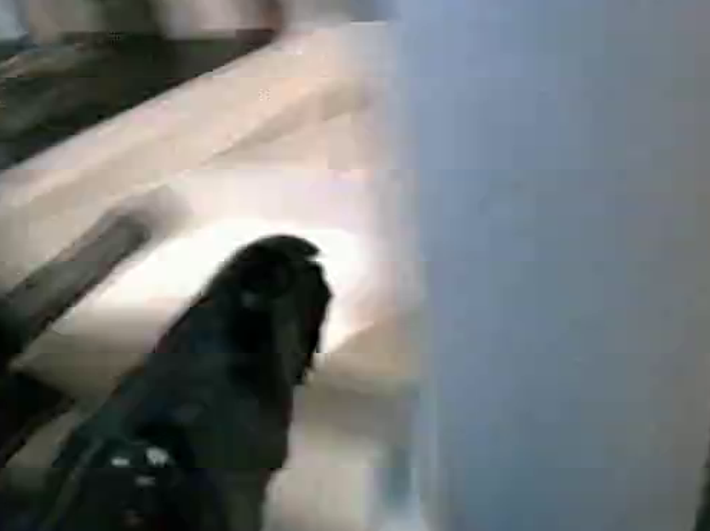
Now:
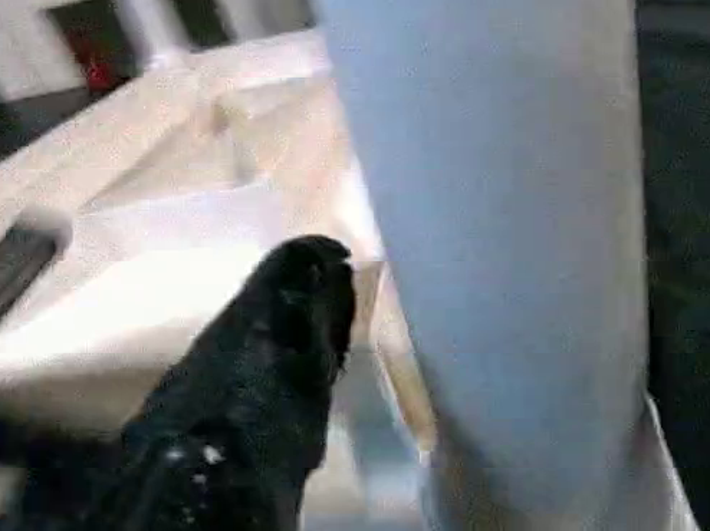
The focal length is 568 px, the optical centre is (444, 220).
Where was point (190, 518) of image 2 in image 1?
on the gripper
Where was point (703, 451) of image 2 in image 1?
on the gripper
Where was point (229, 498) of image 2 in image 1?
on the gripper
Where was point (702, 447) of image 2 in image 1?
on the gripper
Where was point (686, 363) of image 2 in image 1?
on the gripper
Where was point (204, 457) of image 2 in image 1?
on the gripper
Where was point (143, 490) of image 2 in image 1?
on the gripper
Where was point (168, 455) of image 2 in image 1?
on the gripper
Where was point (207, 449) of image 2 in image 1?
on the gripper
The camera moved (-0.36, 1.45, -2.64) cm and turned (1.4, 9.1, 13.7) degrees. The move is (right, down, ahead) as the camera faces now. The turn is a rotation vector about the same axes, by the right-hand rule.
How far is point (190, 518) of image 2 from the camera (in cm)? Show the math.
Match in image 1: it moves with the camera, so can't triangulate
Depth ≈ 4.5 cm
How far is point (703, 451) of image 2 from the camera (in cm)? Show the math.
Match in image 1: it moves with the camera, so can't triangulate
Depth ≈ 6.5 cm
